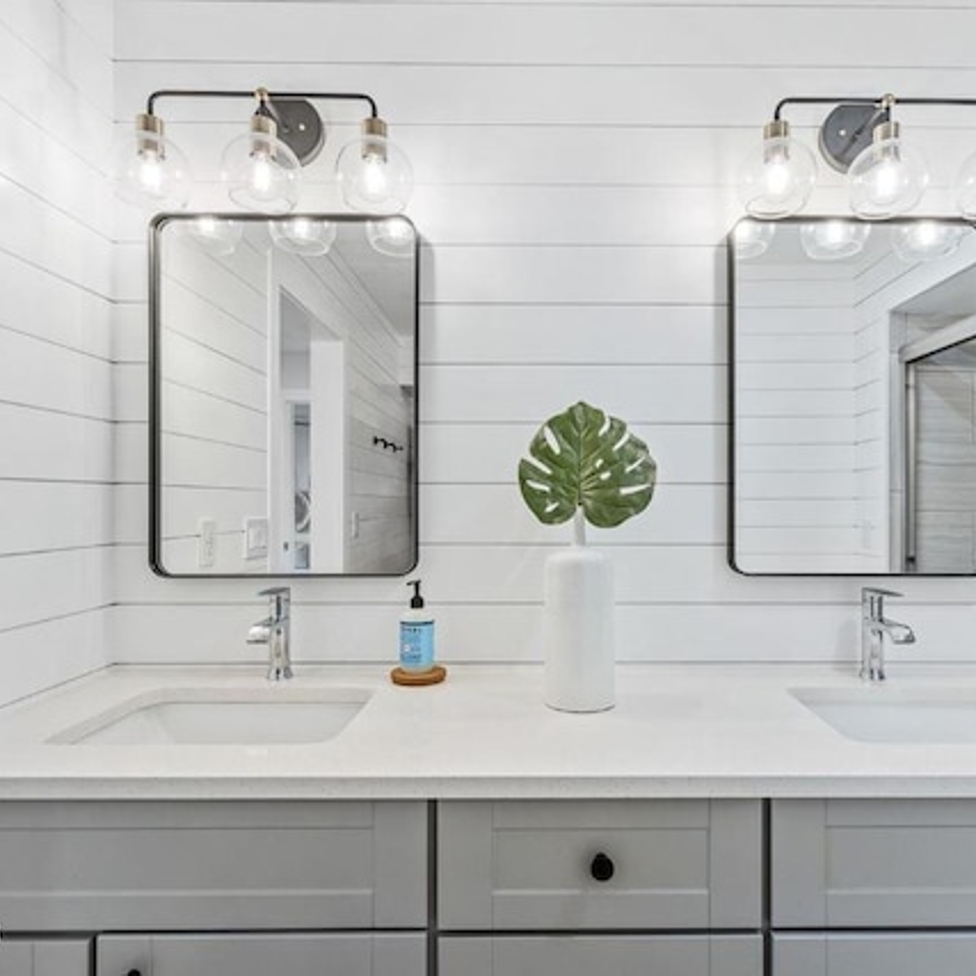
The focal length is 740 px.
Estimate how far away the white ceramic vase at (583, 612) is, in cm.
125.5
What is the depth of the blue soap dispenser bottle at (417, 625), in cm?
140.9
